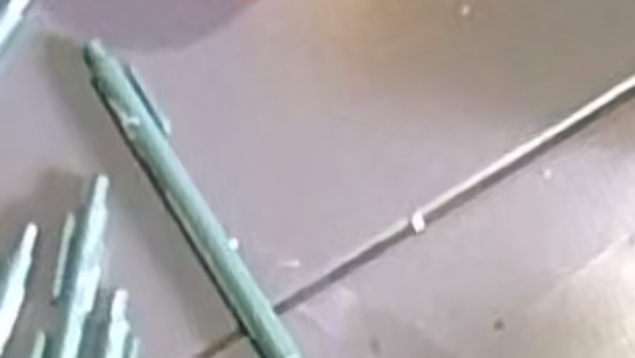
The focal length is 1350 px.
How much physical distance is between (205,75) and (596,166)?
0.457ft

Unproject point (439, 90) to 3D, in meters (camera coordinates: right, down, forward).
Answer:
(0.043, -0.031, 0.472)

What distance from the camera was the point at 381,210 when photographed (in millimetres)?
461

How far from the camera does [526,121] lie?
0.46 meters

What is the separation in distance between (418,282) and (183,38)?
0.12 metres

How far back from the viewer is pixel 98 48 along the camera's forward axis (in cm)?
48.0

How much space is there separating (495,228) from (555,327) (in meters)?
0.04

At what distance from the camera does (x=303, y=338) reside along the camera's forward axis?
44.8 centimetres

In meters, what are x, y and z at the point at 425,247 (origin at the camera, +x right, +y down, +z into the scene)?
(0.036, 0.023, 0.457)

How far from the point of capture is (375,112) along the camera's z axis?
0.47m

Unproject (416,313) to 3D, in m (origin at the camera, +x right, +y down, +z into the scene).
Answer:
(0.033, 0.045, 0.451)

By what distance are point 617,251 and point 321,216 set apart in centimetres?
10.1

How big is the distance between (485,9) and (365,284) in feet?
0.35

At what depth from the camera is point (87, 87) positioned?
18.87 inches

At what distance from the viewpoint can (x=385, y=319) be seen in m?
0.45

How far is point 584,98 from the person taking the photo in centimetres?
46.2

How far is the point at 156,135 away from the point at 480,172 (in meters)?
0.11

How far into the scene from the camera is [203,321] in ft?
1.49
